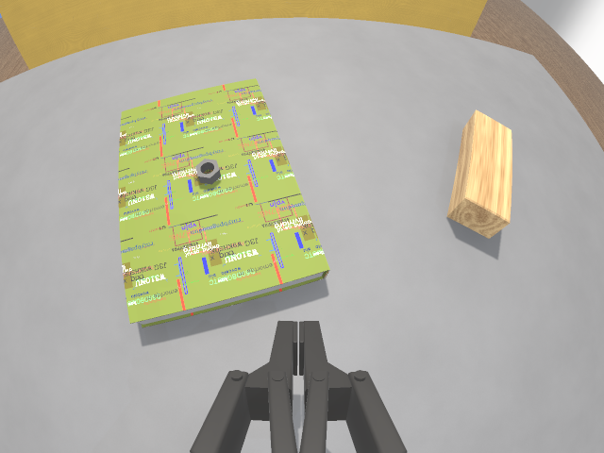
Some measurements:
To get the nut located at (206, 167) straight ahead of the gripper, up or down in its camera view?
up
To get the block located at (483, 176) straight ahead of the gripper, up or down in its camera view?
up
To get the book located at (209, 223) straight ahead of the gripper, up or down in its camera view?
up
